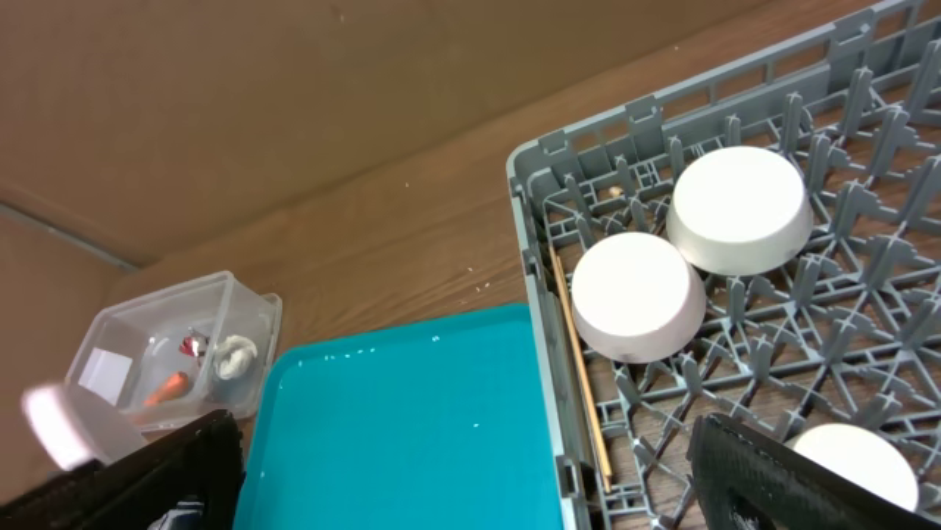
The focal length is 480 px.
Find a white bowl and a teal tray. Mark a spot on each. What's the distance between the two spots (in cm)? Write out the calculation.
White bowl: at (740, 218), depth ≈ 39.0 cm
Teal tray: at (400, 443), depth ≈ 53.2 cm
Difference across the image ≈ 38.2 cm
Depth difference = 53.2 - 39.0 = 14.2 cm
Distance = √(difference across the image² + depth difference²) = √(38.2² + 14.2²) = 40.8 cm
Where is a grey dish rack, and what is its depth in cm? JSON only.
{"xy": [812, 352], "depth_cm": 38.7}
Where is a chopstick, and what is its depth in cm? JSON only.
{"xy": [553, 256], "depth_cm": 53.4}
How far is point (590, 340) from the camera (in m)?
0.424
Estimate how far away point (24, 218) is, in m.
0.876
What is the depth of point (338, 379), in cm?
61.7
